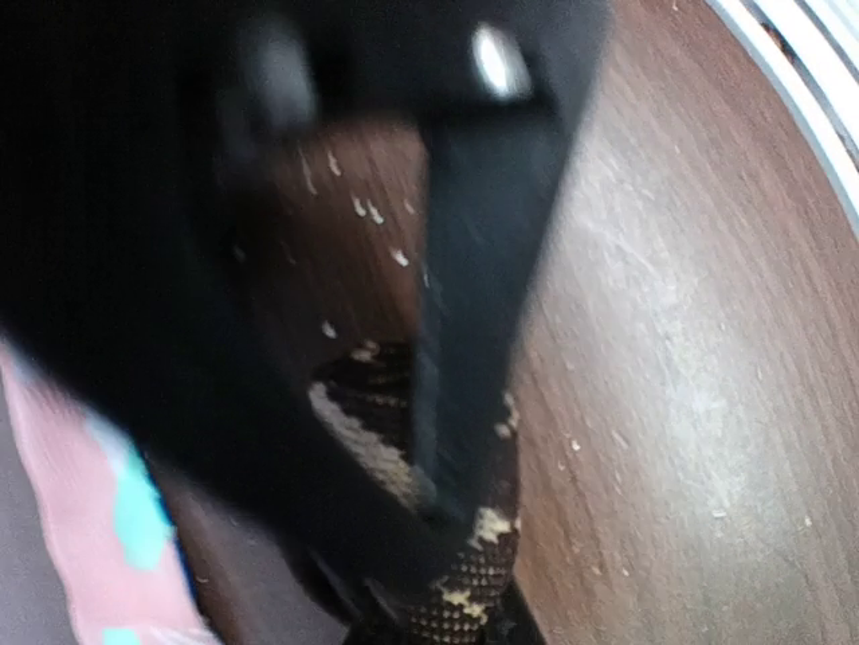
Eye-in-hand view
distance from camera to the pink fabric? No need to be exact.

Measured from the camera, the pink fabric is 0.13 meters away.

